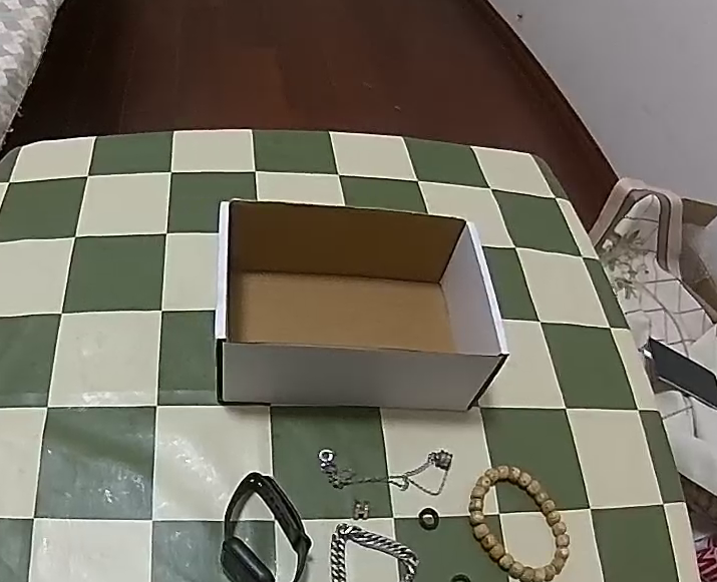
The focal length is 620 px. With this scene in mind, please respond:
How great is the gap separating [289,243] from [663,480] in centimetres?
33.5

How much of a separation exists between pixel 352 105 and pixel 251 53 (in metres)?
0.33

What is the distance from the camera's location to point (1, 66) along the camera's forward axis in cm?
62.8

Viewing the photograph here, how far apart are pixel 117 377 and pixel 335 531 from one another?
0.17 meters

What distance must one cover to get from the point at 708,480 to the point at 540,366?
0.42 metres

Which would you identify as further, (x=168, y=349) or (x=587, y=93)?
(x=587, y=93)

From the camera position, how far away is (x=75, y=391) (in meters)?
0.37

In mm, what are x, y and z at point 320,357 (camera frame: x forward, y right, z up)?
(353, -22, -38)

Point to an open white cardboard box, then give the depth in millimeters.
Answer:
(355,312), 453 millimeters

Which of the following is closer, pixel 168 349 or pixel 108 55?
pixel 168 349

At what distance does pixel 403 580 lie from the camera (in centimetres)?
33.4

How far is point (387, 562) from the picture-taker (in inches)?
13.39

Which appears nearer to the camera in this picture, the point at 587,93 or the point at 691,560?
the point at 691,560

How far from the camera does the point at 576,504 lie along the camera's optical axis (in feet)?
1.29

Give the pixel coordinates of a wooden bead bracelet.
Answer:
(517, 521)

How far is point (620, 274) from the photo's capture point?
906 mm

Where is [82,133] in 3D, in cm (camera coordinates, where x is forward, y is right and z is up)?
(120.5, -56.2, 36.5)

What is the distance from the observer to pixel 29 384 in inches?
14.36

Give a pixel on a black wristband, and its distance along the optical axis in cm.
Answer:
(260, 540), 33.2 cm

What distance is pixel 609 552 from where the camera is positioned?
0.38 metres
